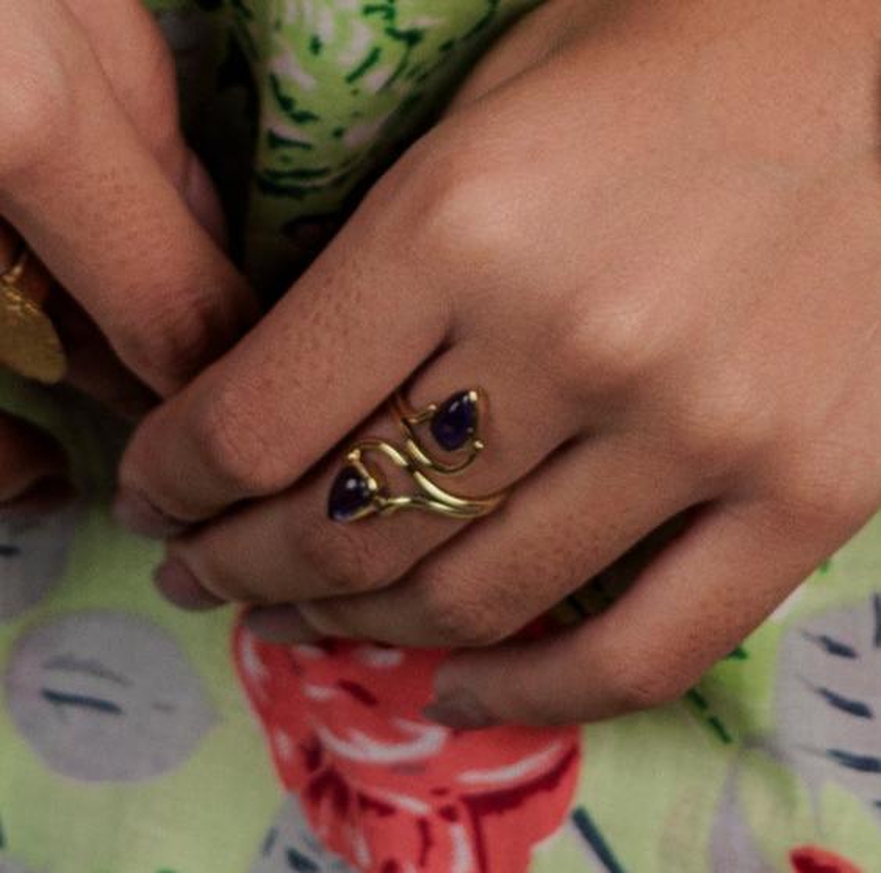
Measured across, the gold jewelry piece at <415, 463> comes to 1.7 cm.
